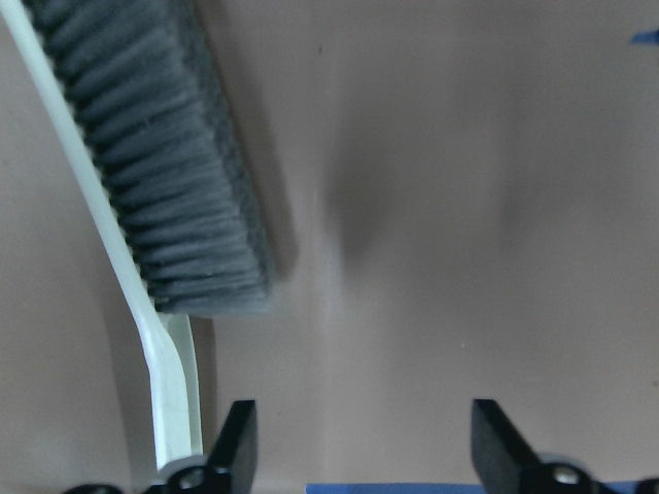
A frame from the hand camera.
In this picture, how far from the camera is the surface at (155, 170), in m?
about 0.182 m
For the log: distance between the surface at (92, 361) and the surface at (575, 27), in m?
about 0.273 m
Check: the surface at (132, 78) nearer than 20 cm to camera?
yes
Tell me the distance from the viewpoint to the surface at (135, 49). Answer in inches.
about 6.6 in
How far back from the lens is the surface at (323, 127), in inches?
about 8.2 in
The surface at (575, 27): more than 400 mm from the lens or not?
no
